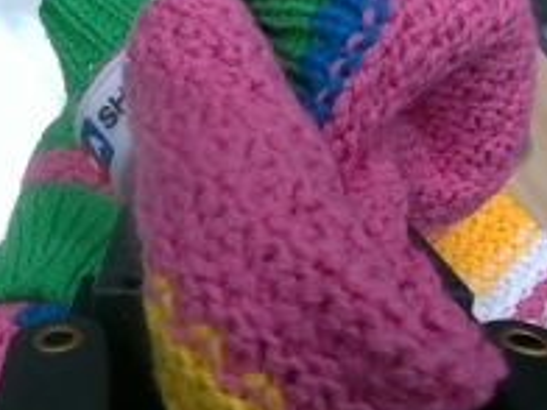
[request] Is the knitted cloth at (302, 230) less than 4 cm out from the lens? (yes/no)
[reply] no
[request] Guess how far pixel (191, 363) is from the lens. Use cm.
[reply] About 6.4 cm.
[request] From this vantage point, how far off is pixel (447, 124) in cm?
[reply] I'd say 9.3 cm.
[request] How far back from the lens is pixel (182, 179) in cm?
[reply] Estimated at 6.7 cm.
